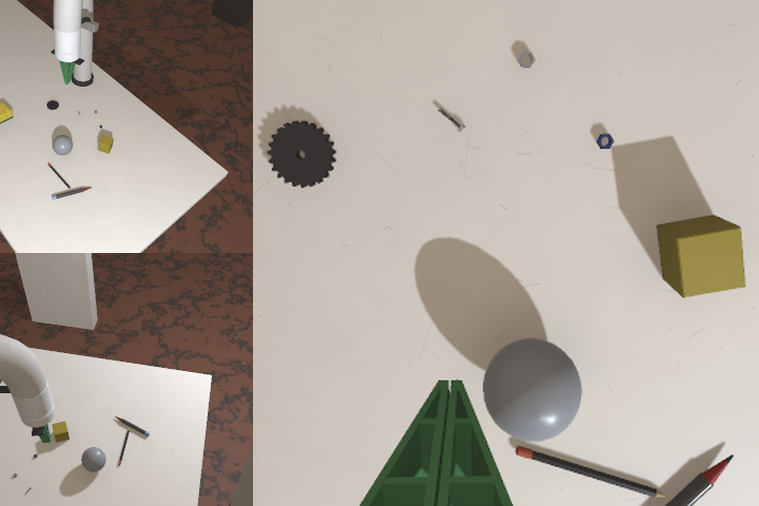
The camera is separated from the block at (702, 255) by 13.3 in.
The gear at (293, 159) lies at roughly 13.4 in from the camera.
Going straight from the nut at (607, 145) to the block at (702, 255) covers 3.7 in.
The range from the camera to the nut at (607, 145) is 13.9 in.
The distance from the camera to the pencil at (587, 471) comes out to 16.4 in.
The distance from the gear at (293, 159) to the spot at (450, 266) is 5.1 in.
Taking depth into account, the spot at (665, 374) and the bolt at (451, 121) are 9.6 in apart.
